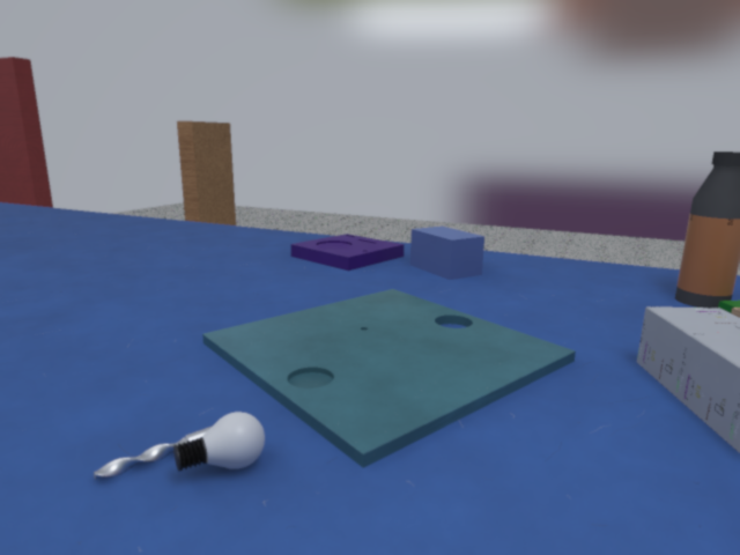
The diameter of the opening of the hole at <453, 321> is 0.03 m.
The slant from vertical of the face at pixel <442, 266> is 0 degrees.
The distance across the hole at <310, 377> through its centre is 0.03 m.
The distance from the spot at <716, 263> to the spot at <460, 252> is 0.27 m.
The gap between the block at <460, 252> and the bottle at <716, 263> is 0.22 m.
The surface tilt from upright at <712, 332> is 90 degrees.
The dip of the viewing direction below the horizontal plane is 15 degrees.
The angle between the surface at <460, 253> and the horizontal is 90 degrees.
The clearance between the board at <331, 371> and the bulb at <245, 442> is 0.04 m.
